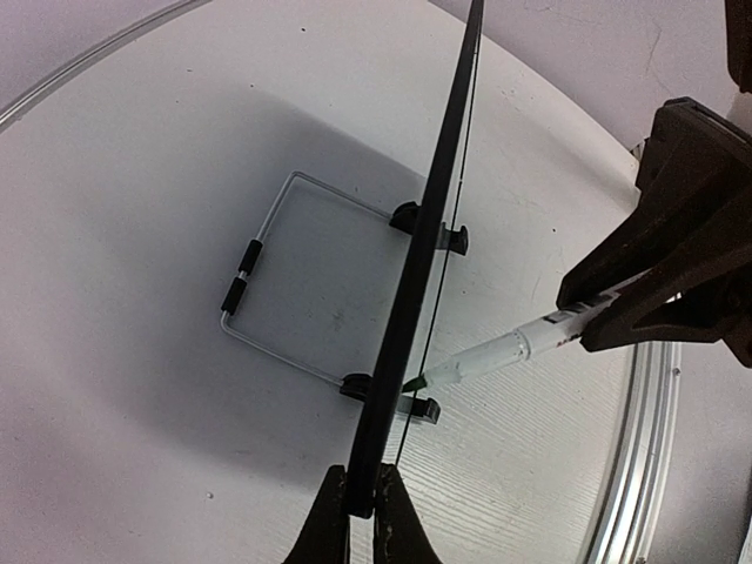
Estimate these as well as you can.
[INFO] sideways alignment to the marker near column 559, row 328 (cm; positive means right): +5.4
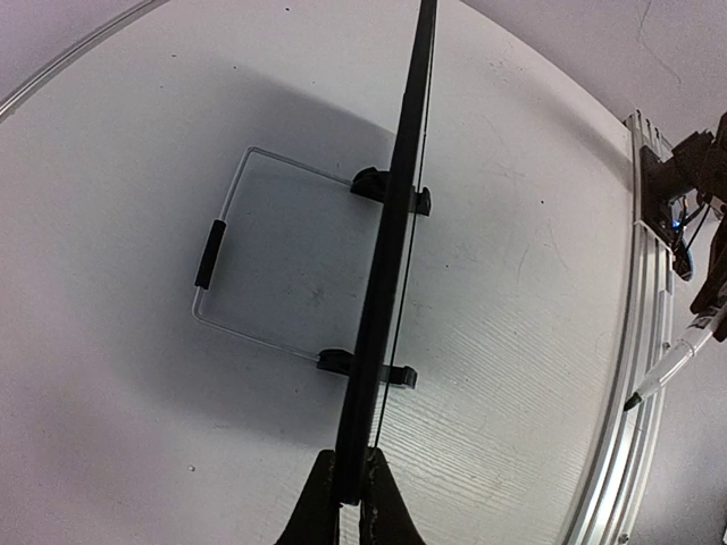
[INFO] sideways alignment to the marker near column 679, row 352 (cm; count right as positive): +11.2
